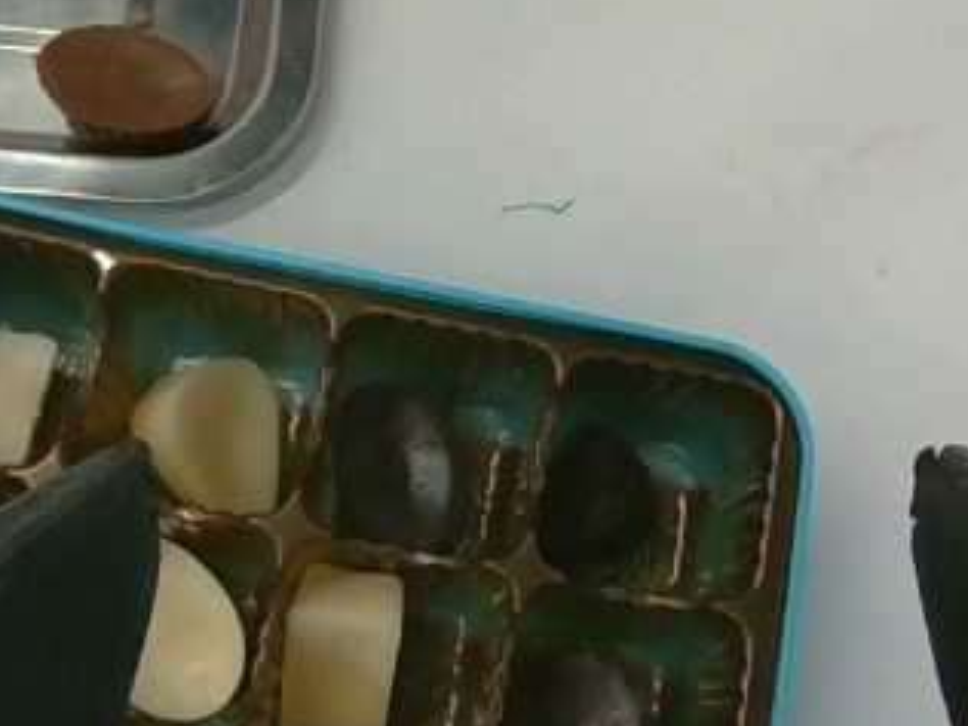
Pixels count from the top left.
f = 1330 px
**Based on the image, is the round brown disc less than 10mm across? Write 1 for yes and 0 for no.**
0

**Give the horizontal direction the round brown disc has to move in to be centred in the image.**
right

